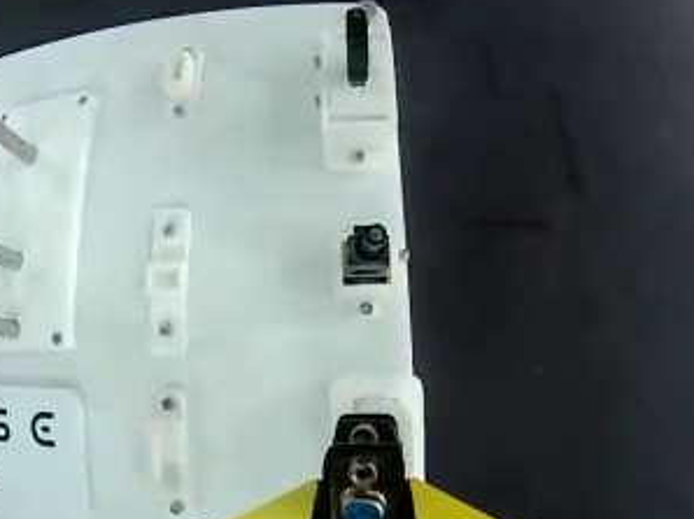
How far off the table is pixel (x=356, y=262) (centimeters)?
It's 3.1 cm up.
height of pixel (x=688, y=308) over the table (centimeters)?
Its height is 0.0 cm.
